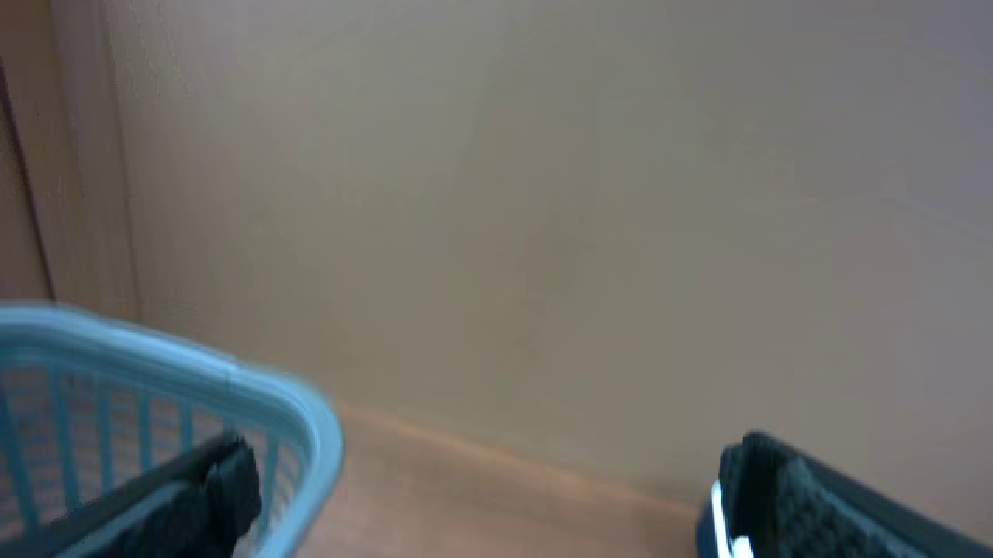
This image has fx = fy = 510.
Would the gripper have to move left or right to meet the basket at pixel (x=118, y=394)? left
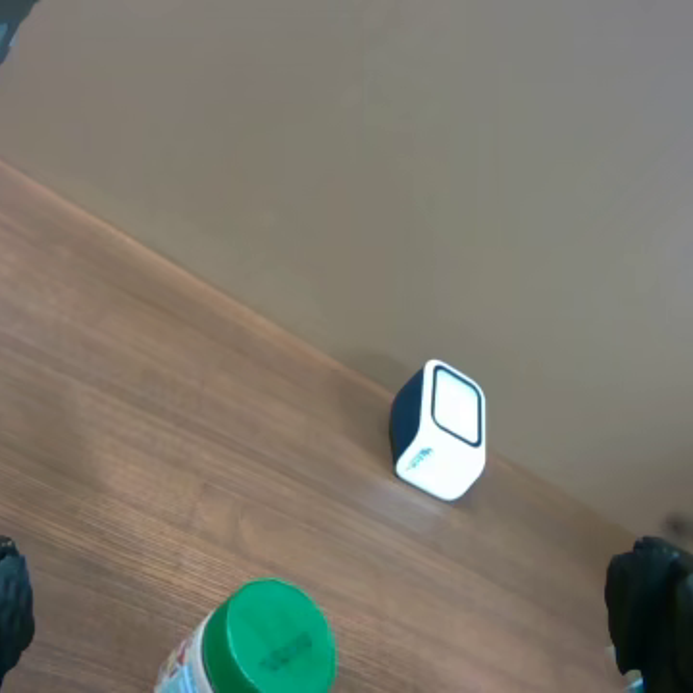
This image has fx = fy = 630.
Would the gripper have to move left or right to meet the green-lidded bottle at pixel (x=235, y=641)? left
